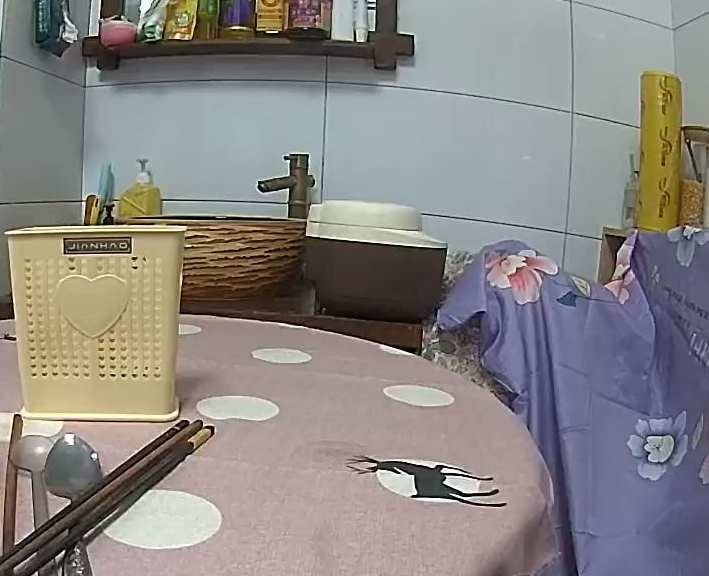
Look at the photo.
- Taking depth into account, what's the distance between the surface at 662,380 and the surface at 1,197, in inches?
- They're about 50.2 in apart.
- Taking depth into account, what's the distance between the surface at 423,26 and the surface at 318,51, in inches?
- They're about 10.4 in apart.
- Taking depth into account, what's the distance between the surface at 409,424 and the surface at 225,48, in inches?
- They're about 43.6 in apart.
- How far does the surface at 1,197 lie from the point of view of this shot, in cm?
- It's roughly 105.2 cm from the lens.
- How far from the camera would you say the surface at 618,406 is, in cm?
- Close to 96.9 cm.
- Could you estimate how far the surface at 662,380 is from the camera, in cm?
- Around 99.7 cm.
